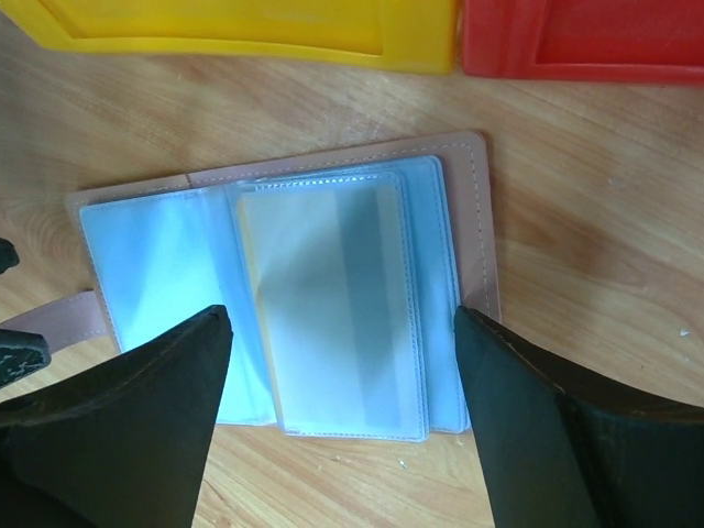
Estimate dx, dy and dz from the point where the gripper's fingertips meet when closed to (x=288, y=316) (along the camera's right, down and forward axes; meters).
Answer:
(-0.014, 0.001, 0.013)

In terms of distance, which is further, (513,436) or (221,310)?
(221,310)

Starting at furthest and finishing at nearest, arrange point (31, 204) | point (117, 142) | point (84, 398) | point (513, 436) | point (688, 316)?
point (31, 204) → point (117, 142) → point (688, 316) → point (513, 436) → point (84, 398)

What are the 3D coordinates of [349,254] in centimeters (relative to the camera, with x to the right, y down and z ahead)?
(-0.1, -0.3, 15.0)

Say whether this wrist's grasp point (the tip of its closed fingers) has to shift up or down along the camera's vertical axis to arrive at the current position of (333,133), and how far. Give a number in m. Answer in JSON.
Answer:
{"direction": "up", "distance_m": 0.058}

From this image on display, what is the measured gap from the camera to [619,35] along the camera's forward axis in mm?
89

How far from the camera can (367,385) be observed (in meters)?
0.16

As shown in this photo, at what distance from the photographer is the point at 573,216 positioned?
13.7 cm

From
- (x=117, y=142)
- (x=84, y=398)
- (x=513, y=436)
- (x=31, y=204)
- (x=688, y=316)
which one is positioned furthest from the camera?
(x=31, y=204)

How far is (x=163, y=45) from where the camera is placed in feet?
0.40

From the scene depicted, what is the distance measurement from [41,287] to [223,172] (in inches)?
4.50

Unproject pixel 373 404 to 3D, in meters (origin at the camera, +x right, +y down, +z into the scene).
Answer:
(0.007, 0.049, 0.165)

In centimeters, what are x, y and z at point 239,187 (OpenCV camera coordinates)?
(-3.8, -2.6, 15.9)

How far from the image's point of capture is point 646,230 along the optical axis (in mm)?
133

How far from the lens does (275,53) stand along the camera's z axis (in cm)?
11.5

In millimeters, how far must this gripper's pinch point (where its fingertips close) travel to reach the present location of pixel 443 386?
46

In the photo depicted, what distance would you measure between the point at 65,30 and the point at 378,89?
3.45 inches

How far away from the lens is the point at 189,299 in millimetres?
180

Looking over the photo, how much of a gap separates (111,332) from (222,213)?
0.08 metres

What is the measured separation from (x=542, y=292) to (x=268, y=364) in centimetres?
9.7

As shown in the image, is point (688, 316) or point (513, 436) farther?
point (688, 316)

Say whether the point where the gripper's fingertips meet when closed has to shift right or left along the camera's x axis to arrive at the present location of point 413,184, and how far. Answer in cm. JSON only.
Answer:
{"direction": "right", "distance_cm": 2.6}

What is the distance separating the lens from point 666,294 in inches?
5.37

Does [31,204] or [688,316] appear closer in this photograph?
[688,316]

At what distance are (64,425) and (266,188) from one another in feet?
0.33

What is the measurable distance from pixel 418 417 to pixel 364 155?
9.0 centimetres

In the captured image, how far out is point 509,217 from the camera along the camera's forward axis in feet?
0.47
